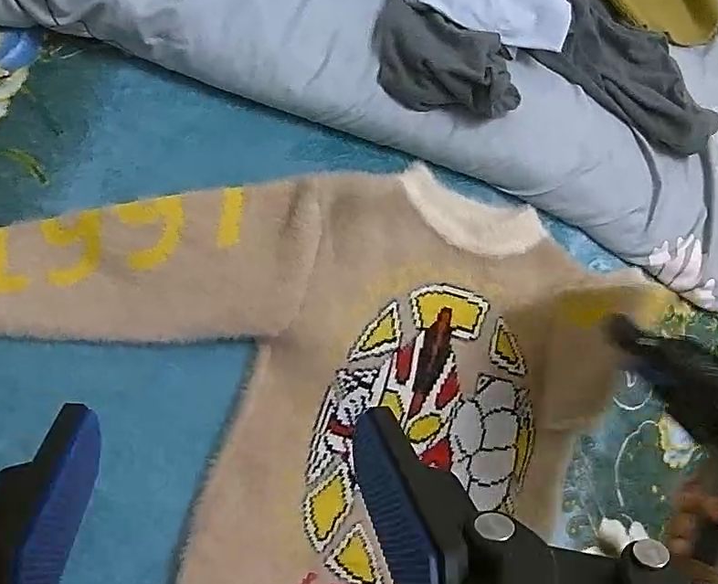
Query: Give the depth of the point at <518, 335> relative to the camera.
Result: 493 millimeters.
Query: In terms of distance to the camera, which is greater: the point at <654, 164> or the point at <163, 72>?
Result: The point at <654, 164>.
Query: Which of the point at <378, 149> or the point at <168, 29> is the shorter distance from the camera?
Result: The point at <168, 29>.
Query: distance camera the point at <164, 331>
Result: 406 millimeters.
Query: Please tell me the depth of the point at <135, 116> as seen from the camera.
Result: 445 millimeters.
